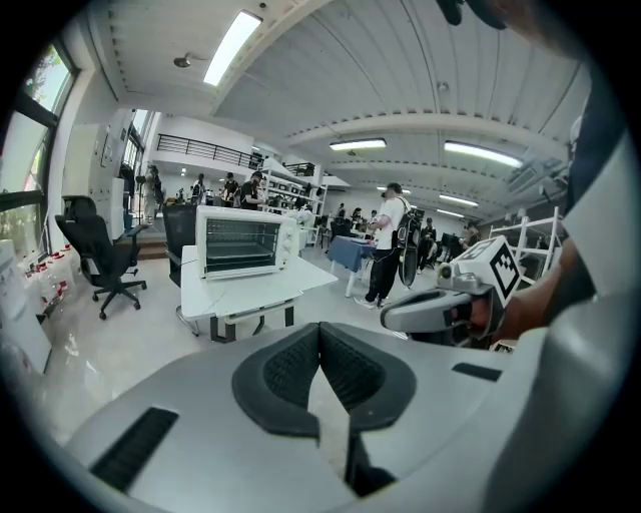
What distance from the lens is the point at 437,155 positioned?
2400 mm

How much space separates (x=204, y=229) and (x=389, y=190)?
2.024 metres

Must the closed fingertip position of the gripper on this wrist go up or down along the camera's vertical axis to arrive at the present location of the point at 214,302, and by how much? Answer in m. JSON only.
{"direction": "down", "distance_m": 0.108}

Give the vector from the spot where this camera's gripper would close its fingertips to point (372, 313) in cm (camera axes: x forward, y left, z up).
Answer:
(172.0, -68.7, -74.5)

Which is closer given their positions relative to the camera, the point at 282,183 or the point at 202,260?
the point at 202,260

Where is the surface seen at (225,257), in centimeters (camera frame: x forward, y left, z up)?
(56.8, 38.4, -2.1)

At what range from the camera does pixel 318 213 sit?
4.626m

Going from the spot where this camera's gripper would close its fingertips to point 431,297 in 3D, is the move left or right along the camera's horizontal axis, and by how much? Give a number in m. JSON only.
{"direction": "right", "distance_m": 0.134}

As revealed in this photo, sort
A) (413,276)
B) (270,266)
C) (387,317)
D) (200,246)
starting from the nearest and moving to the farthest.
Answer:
1. (387,317)
2. (200,246)
3. (270,266)
4. (413,276)

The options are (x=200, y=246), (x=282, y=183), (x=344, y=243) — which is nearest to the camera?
(x=200, y=246)

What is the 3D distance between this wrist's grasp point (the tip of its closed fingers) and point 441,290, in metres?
0.165

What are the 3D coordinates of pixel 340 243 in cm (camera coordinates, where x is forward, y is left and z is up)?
(220.2, -31.3, 11.9)

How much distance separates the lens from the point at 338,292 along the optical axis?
2225 millimetres

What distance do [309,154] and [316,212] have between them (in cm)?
175.6

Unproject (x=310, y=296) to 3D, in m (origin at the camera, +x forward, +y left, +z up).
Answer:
(1.979, 0.104, -0.593)

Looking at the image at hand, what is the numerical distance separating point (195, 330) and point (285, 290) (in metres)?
1.045

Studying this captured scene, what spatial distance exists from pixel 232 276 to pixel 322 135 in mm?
3346

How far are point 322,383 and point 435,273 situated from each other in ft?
16.915

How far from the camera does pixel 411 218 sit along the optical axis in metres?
1.541

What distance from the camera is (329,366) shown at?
91 mm

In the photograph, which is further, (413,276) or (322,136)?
(322,136)

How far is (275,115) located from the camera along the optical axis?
2316 mm

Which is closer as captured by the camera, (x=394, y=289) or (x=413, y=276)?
(x=413, y=276)

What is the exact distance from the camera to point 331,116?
2199 mm

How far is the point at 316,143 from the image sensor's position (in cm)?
326.7

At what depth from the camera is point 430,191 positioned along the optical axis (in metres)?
4.162

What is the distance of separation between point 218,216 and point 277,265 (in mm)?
358
